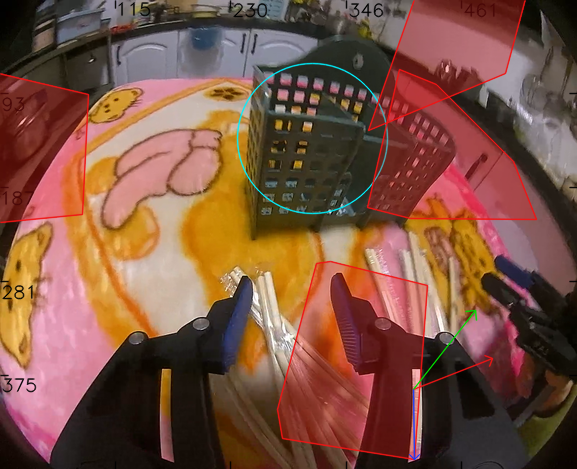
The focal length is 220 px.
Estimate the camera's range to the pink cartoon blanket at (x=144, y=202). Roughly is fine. 18 cm
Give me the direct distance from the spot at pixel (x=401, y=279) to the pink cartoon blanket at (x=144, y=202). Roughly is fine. 26 cm
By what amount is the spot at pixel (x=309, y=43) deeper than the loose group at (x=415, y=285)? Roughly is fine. 80 cm
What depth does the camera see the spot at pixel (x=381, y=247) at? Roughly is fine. 21 cm
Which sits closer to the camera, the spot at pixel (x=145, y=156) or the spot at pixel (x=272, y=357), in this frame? The spot at pixel (x=272, y=357)
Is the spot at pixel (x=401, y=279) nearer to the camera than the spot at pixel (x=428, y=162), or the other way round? The spot at pixel (x=428, y=162)
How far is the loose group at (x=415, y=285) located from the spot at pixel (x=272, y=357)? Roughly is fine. 14 cm
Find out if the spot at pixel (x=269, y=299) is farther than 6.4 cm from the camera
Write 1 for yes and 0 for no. 1
